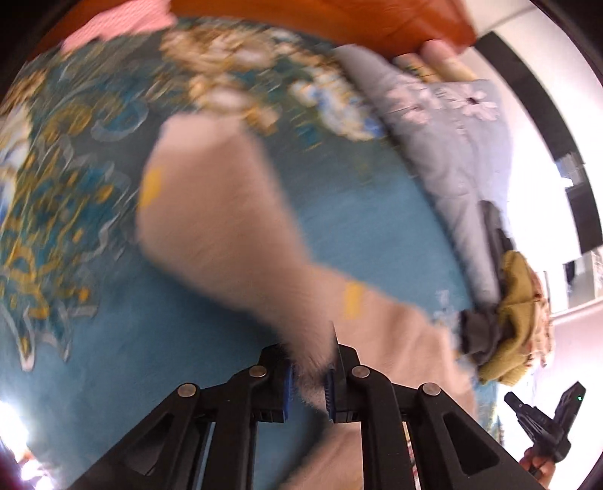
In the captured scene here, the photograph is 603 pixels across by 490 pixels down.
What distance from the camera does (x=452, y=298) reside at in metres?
0.367

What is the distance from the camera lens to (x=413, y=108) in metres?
0.362

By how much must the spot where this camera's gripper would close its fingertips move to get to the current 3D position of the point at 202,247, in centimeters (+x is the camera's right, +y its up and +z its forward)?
(-6.2, 4.5, 0.1)

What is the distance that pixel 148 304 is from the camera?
0.136m

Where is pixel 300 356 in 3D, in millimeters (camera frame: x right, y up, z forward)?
(-1, -37, 87)

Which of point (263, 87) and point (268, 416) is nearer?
point (268, 416)

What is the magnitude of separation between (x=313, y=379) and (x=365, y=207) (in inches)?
9.83

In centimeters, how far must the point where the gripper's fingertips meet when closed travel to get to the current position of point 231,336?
6.7

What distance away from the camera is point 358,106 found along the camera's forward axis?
38.1 cm

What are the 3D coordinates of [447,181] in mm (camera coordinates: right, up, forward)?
(282, 164, 375)

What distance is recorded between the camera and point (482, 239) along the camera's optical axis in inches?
16.13

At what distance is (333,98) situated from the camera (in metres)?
0.338

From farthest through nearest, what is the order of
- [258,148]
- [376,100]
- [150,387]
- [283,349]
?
[376,100], [258,148], [150,387], [283,349]

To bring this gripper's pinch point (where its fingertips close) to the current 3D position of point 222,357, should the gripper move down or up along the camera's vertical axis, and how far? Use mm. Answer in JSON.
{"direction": "down", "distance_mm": 35}

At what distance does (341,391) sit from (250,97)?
0.319 meters

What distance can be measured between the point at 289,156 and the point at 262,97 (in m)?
0.109

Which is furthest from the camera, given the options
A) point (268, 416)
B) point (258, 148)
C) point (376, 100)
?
point (376, 100)

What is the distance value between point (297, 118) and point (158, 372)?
325 mm

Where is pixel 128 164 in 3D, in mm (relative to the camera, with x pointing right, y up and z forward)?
(-151, 85, 142)

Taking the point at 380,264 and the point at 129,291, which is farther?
the point at 380,264

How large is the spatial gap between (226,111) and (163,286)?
0.203 metres

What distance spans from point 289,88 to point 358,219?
0.234 m

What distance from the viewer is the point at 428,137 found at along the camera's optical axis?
1.184 feet

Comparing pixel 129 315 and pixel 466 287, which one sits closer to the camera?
pixel 129 315

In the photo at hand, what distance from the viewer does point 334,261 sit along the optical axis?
235 mm

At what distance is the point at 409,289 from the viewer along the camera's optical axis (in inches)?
11.58

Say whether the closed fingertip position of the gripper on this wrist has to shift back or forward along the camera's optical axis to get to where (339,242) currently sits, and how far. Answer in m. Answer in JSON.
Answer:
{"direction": "forward", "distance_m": 0.115}
